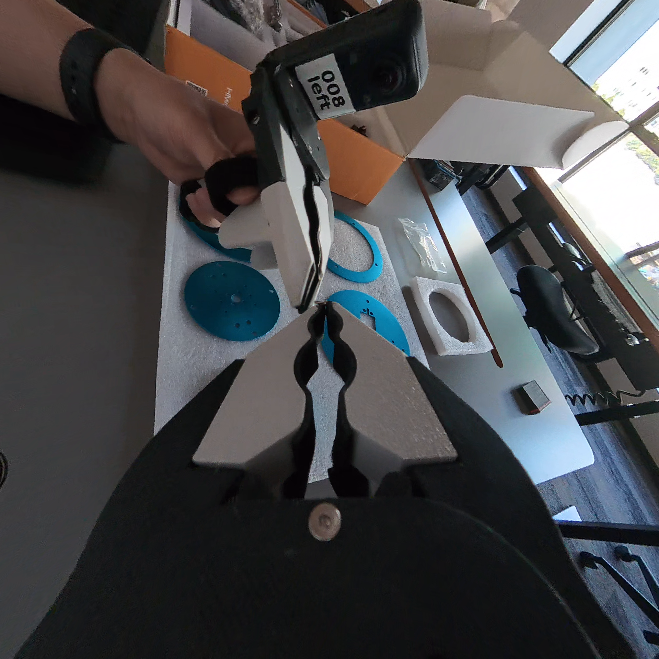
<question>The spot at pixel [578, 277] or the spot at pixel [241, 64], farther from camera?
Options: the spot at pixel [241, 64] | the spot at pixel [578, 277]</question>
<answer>the spot at pixel [578, 277]</answer>
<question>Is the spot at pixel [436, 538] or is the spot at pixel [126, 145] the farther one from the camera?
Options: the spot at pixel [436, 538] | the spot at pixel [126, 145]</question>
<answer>the spot at pixel [126, 145]</answer>
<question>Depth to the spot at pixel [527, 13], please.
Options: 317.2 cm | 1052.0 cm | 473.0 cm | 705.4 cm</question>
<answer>317.2 cm</answer>
